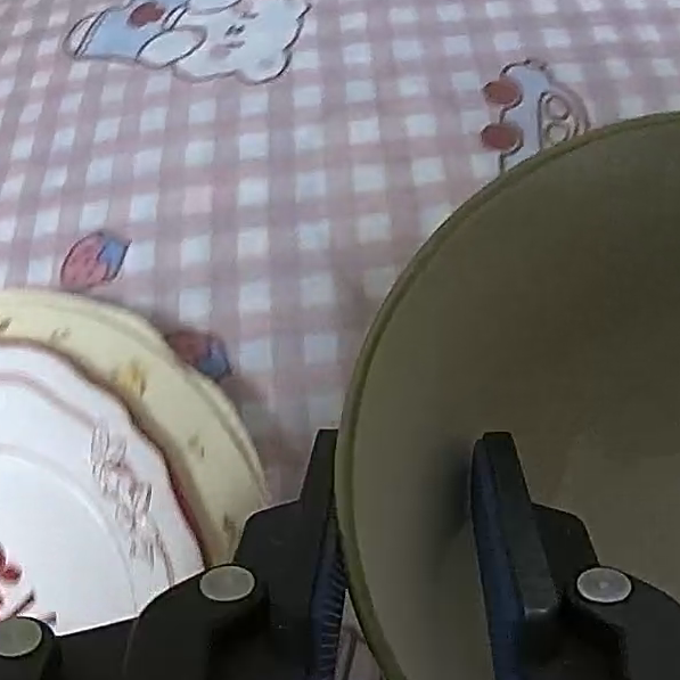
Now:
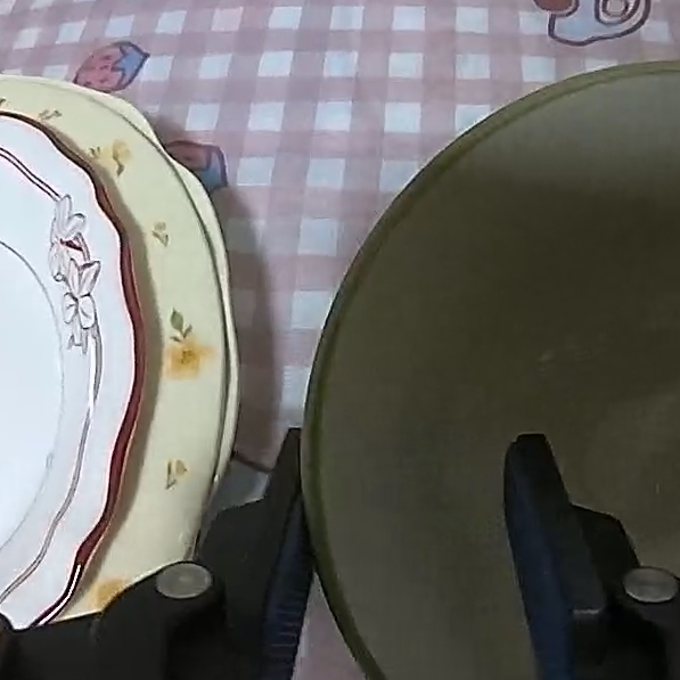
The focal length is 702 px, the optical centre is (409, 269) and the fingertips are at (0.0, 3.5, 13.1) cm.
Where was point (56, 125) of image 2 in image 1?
[70, 347]
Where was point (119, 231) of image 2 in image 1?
[161, 454]
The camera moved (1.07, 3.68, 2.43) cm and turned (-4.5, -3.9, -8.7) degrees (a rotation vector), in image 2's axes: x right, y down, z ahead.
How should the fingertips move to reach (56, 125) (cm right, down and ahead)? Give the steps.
Match in image 1: (70, 347)
Lens distortion: too large to triangulate
Depth by eye ≈ 19.3 cm
Right of the camera ≈ -10.8 cm
Down from the camera ≈ -4.4 cm
From the fingertips = (right, down, depth) - fingertips = (-10.8, -4.4, 19.3) - (0.0, 3.5, 13.1) = (-10.8, -7.9, 6.2) cm
Would the fingertips close on that exact spot? no
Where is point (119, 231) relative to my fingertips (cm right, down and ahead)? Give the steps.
Match in image 1: (161, 454)
Lens distortion: too large to triangulate
Depth by eye ≈ 16.7 cm
Right of the camera ≈ -7.4 cm
Down from the camera ≈ -0.9 cm
From the fingertips = (right, down, depth) - fingertips = (-7.4, -0.9, 16.7) - (0.0, 3.5, 13.1) = (-7.4, -4.4, 3.6) cm
Would the fingertips close on that exact spot? no
